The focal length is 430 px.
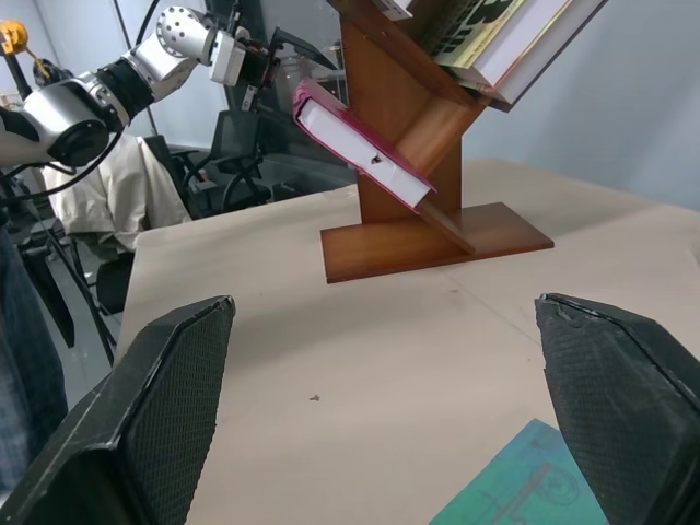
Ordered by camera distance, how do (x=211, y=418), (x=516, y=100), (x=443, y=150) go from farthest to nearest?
(x=443, y=150), (x=516, y=100), (x=211, y=418)

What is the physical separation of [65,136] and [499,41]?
17.35 inches

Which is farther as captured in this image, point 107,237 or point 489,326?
point 107,237

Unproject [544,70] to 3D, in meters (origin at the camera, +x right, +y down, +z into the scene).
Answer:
(0.181, -0.172, 0.385)

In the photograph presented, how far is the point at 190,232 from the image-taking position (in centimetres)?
77.1

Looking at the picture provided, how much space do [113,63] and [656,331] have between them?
1.918 ft

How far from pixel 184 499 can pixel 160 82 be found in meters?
0.54

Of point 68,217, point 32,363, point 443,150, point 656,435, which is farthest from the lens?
point 68,217

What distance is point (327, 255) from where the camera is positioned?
1.921 feet

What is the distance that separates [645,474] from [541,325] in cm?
3.8

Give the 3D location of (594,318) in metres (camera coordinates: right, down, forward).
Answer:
(0.046, 0.011, 0.079)

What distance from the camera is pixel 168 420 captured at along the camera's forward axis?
2.61 inches

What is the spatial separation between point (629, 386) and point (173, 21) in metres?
0.55

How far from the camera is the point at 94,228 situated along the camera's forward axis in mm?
1384

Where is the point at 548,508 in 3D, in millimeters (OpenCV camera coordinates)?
(105, 128, 218)

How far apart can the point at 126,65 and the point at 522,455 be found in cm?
55.1

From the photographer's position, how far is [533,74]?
386mm

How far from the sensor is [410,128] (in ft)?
1.92

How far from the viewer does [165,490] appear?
2.54 inches

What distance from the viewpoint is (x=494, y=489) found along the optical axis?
23.1 centimetres

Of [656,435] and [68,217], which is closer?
[656,435]

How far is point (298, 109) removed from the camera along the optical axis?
1.317ft
